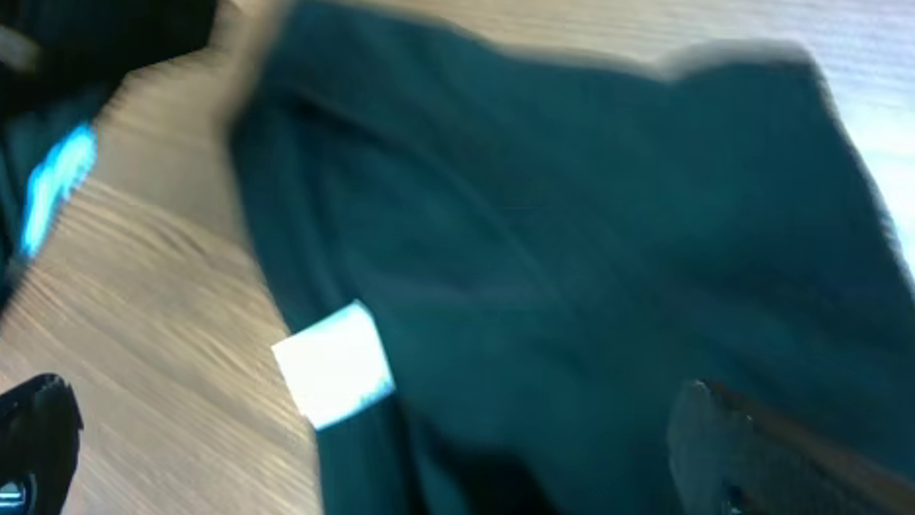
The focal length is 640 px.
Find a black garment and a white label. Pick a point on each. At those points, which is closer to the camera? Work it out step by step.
Black garment: at (597, 233), depth ≈ 24.1 cm
White label: at (332, 359), depth ≈ 27.9 cm
Depths: 24.1 < 27.9
Answer: black garment
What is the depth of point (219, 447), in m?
0.299
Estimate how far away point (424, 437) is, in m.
0.252
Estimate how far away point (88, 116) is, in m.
0.395
